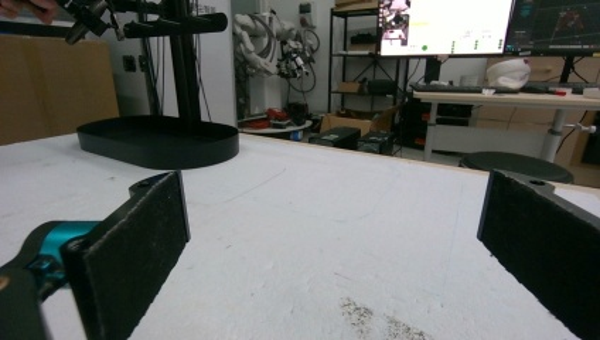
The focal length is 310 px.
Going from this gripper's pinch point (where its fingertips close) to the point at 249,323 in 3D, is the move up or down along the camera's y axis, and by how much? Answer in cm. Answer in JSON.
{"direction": "down", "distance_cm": 7.6}

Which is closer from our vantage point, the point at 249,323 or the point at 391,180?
the point at 249,323

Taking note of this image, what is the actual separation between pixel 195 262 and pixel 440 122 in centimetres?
197.1

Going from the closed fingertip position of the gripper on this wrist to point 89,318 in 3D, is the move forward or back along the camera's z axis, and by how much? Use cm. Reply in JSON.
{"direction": "back", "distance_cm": 5.7}

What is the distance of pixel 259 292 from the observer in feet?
0.615

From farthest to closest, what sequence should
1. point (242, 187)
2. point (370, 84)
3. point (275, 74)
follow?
point (275, 74) → point (370, 84) → point (242, 187)

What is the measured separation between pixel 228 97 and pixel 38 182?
2.284 metres

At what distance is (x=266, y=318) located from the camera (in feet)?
0.553

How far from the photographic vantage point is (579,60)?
4.751ft

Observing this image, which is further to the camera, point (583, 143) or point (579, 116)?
point (583, 143)

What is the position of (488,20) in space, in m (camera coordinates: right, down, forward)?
(0.876, -0.690, 1.413)

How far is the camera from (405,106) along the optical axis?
272.4 cm

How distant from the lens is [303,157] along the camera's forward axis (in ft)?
1.452

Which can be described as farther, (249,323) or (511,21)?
(511,21)

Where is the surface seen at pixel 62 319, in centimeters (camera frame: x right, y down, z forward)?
(-12.9, 8.2, 16.7)

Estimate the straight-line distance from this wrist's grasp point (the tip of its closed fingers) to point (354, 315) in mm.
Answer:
97

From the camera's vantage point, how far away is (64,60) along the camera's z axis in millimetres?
1713

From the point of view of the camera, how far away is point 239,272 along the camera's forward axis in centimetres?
20.5

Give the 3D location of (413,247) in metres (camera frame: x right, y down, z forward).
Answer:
(0.087, 0.059, 0.233)

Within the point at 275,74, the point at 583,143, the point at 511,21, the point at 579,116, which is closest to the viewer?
the point at 511,21

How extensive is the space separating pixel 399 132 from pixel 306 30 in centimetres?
150.1

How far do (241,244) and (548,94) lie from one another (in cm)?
159.4

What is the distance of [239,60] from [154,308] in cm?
308.7

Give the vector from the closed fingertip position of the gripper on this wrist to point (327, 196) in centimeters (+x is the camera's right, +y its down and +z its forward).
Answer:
(2.0, 2.1, 20.9)

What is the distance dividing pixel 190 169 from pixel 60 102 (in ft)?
6.084

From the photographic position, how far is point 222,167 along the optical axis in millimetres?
403

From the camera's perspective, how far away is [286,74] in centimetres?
316.4
